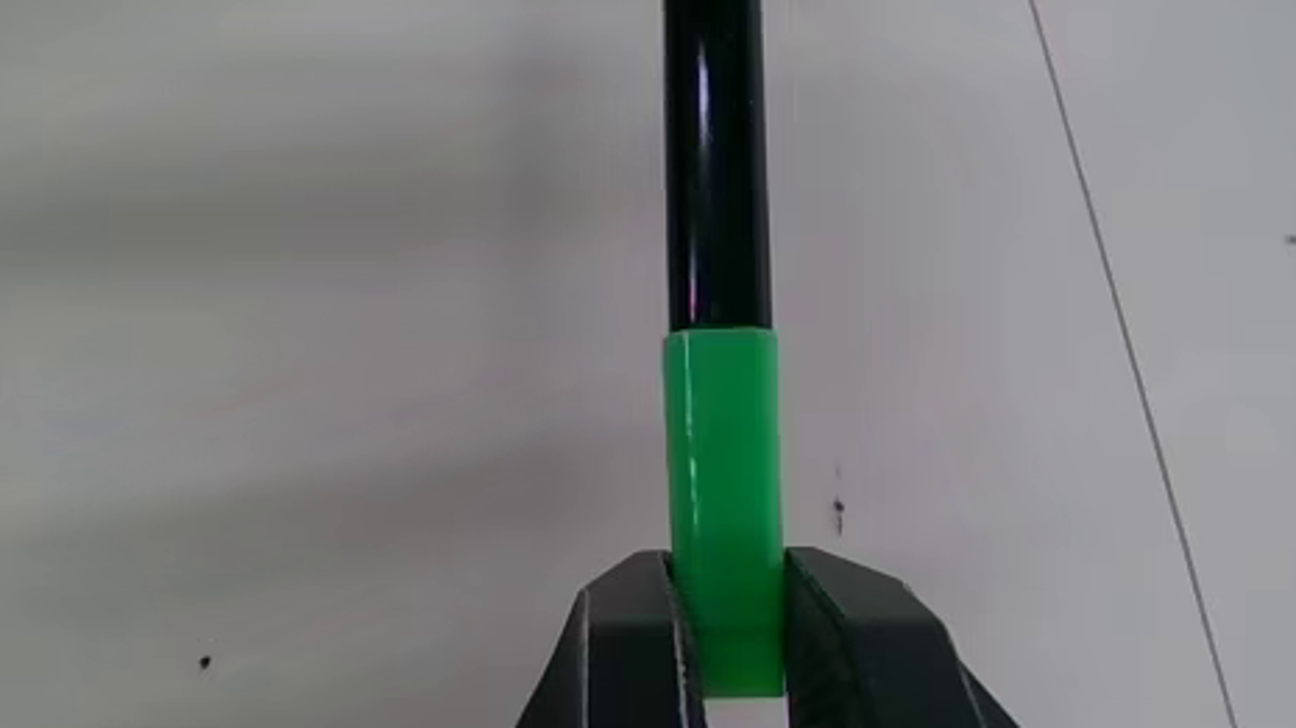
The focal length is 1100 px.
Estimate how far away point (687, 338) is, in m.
0.097
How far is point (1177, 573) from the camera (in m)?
0.248
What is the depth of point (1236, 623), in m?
0.256
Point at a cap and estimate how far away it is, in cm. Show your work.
Position in the image: (726, 486)
Opposite edges: (719, 331), (731, 696)
Apparent size = √((731 − 719)² + (696 − 331)²) = 365 px
Real size ≈ 3.2 cm
Depth = focal length × real size / apparent size = 1100 × 3.2 / 365 = 9.6 cm
